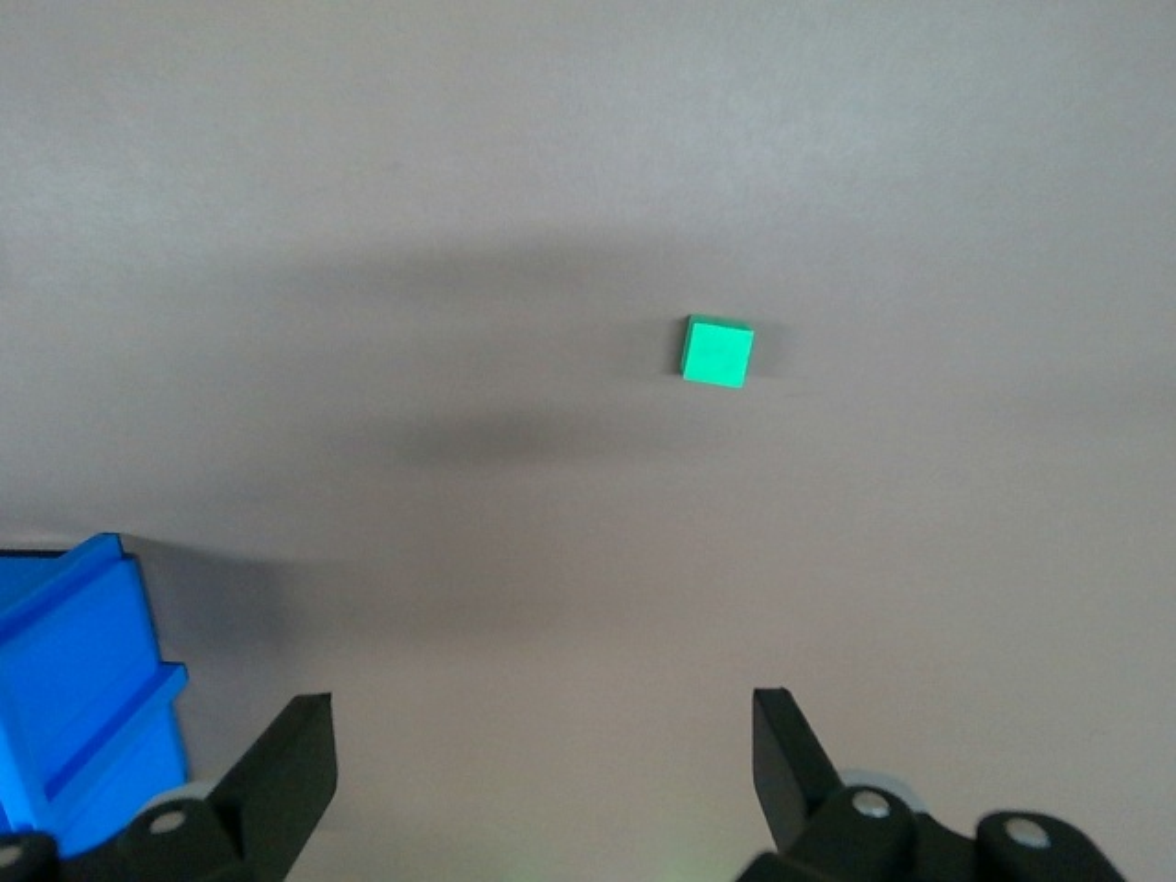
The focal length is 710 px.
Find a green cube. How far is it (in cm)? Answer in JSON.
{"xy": [717, 353], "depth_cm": 42.9}
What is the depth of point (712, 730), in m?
0.556
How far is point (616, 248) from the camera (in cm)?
43.5
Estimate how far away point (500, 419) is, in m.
0.479
